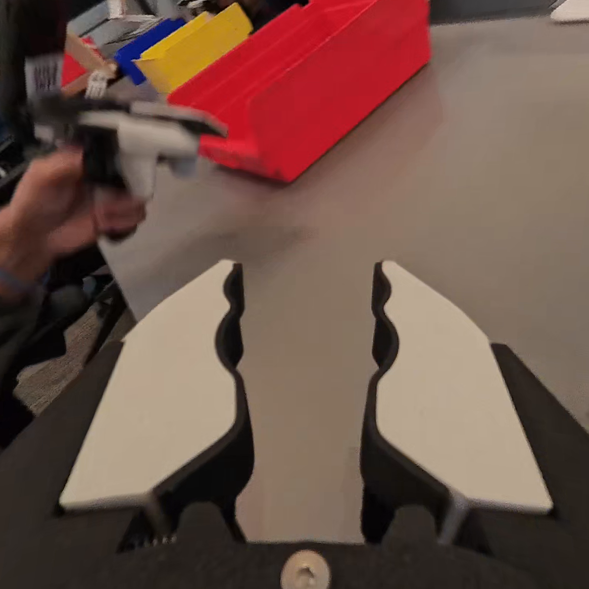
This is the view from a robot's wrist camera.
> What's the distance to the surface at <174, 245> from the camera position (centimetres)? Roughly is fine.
about 48 cm
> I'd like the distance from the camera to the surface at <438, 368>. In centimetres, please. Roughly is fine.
about 8 cm
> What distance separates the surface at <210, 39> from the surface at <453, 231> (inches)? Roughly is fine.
about 42 in
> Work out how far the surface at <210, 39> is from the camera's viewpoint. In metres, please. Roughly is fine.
about 1.11 m
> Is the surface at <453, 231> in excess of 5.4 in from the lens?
yep
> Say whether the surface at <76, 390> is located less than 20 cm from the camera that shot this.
yep
